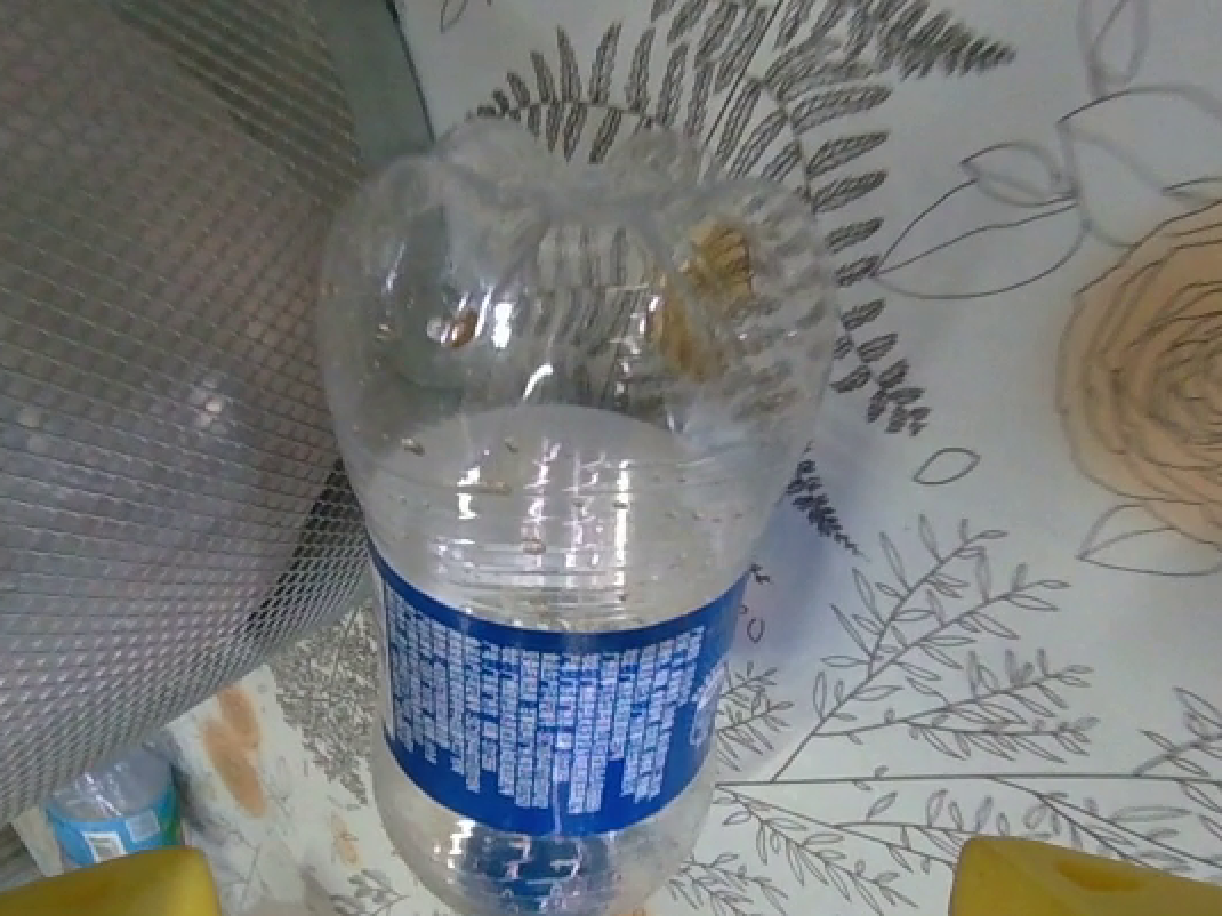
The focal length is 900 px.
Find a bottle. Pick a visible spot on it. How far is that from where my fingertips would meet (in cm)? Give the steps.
Where the fingertips would meet: pixel (586, 887), depth: about 9.3 cm
Bottle: pixel (119, 809), depth: about 39.0 cm
Forward = object depth - fingertip depth = 39.0 - 9.3 = 29.7 cm
Right of the fingertips: about -20.2 cm
Down from the fingertips: about 8.0 cm
Distance = sqrt(forward^2 + right^2 + down^2) = sqrt(29.7^2 + (-20.2)^2 + 8.0^2) = 36.8 cm
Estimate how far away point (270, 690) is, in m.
0.311
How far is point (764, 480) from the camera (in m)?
0.113
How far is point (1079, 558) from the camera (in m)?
0.116
